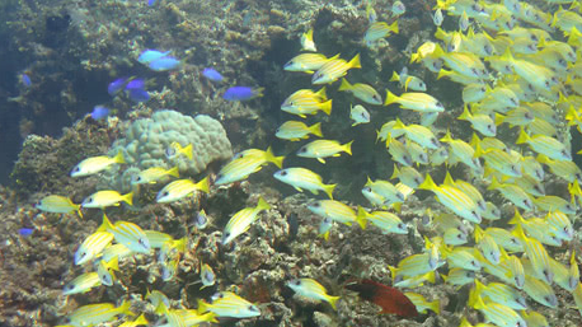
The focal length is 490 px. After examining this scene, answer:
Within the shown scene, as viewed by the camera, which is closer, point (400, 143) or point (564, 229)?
point (564, 229)

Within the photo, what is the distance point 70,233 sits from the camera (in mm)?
6616

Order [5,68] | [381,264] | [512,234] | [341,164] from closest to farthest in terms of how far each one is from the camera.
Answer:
[512,234] → [381,264] → [341,164] → [5,68]

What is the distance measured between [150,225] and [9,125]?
857cm

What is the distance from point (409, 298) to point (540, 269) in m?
1.19

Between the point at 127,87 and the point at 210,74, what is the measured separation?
2061 millimetres

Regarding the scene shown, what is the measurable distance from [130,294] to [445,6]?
571 cm

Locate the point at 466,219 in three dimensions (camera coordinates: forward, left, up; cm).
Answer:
(438, -166, -53)

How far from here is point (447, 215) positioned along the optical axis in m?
4.66

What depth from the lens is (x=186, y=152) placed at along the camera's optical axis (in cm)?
650

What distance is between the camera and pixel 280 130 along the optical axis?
5.83 metres

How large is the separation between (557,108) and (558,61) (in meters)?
0.61

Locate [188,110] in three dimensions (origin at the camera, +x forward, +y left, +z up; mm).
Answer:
(10434, 1836, 1021)

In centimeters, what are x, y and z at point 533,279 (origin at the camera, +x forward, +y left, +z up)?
(360, -193, -93)

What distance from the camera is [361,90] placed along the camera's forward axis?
620 centimetres

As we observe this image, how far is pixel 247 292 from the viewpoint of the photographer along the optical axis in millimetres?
4786

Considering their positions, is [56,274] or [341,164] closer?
[56,274]

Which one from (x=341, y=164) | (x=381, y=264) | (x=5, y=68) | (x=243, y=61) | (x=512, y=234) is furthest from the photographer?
(x=5, y=68)

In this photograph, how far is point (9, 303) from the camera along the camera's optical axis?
6.00 meters

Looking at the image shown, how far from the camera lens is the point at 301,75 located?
872 centimetres

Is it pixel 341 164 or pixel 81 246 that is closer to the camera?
pixel 81 246

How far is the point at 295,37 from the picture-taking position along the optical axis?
9.05 m

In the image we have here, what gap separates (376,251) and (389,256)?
5.7 inches
